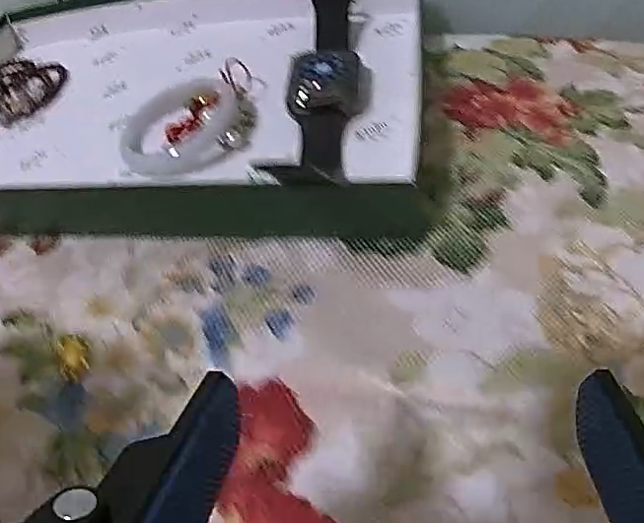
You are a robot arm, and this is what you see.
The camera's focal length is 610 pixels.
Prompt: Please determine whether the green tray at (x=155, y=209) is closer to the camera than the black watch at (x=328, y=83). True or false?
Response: True

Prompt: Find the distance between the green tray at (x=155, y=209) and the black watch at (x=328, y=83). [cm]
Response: approx 11.3 cm

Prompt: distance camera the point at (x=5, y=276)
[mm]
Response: 269 mm, roughly.

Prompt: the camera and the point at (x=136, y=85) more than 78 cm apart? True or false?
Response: False

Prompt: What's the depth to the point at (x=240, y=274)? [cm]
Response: Its depth is about 25.3 cm.

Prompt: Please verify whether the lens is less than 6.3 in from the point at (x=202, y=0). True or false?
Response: False

